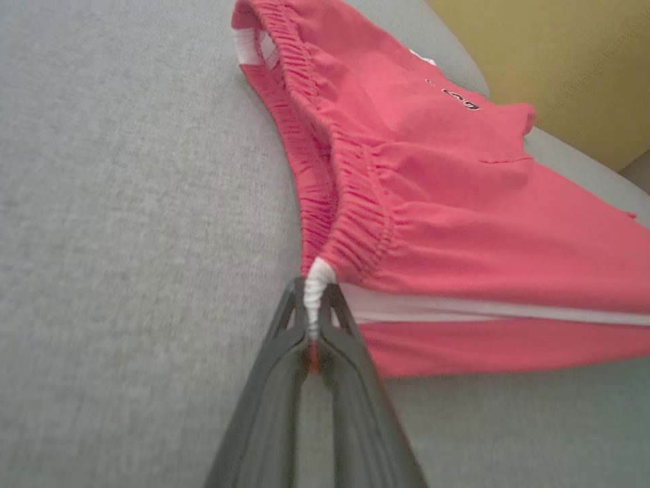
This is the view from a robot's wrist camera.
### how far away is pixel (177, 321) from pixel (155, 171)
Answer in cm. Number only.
6.2

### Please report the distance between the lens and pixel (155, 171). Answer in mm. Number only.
128

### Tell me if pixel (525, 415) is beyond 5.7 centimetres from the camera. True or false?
true

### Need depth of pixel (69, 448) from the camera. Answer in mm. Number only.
76

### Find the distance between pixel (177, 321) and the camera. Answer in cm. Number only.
10.2

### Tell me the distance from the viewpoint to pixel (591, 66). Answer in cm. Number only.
55.4

